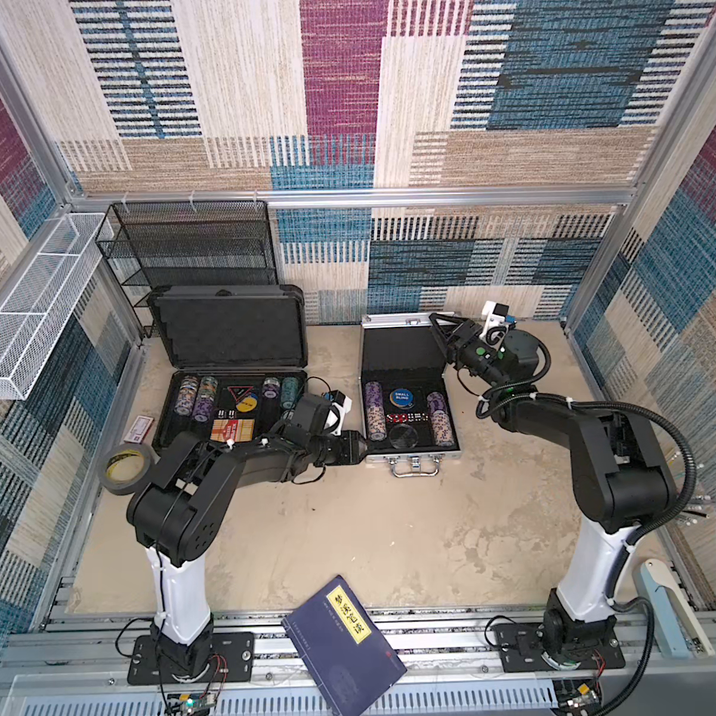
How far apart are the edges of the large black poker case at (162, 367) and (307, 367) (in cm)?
34.3
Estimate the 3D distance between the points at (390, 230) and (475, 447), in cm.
53.1
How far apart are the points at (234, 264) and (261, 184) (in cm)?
22.9
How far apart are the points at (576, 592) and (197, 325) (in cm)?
83.9
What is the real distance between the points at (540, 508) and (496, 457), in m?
0.13
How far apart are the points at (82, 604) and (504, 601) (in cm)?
75.5
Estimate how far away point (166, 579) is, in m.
0.55
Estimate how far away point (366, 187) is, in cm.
96.4
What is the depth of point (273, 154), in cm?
89.7
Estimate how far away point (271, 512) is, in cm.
91.3
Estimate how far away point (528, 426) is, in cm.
71.4
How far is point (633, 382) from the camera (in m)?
1.02
